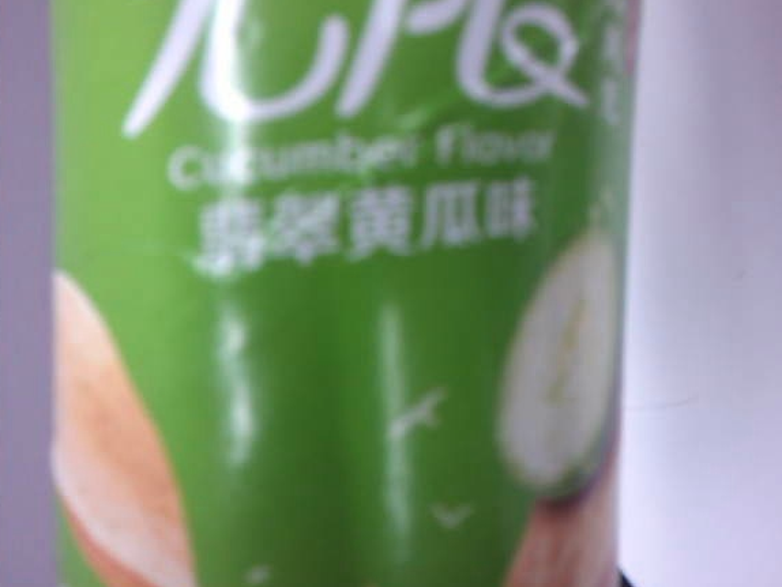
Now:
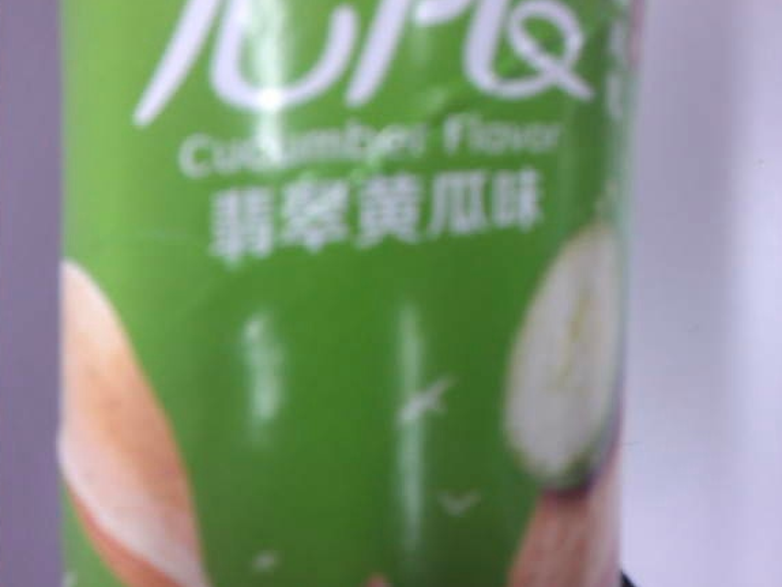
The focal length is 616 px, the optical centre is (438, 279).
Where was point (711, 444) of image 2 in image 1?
[749, 433]
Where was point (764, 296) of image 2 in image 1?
[778, 277]
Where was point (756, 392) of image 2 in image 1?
out of view
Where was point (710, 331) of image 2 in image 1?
[729, 320]
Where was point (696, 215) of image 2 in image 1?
[696, 205]
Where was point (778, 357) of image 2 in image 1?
out of view
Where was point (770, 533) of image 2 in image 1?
out of view
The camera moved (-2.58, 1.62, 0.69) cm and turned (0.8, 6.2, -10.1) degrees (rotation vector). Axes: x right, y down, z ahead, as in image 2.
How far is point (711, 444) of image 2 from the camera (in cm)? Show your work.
Same point in image 1: (749, 433)
Lens distortion: small
With the camera's turn undone = (749, 433) rotated by (-0.8, -6.2, 10.1) degrees = (640, 480)
Parallax in x = 640 − 711 = -71 px
Pixels from centre = 640 − 438 = 202 px
Depth = (focal length × move right − pixels from centre × move ahead) ÷ parallax = (616 × (-2.58) − 202 × 0.69) ÷ (-71) = (-1589.28 − 139.38) ÷ (-71) = -1728.66 ÷ (-71) = 24.3 cm
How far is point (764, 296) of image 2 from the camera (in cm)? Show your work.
Same point in image 1: (778, 277)
Lens distortion: small
With the camera's turn undone = (778, 277) rotated by (-0.8, -6.2, 10.1) degrees = (691, 336)
Parallax in x = 691 − 764 = -73 px
Pixels from centre = 691 − 438 = 253 px
Depth = (focal length × move right − pixels from centre × move ahead) ÷ parallax = (616 × (-2.58) − 253 × 0.69) ÷ (-73) = (-1589.28 − 174.57) ÷ (-73) = -1763.85 ÷ (-73) = 24.2 cm
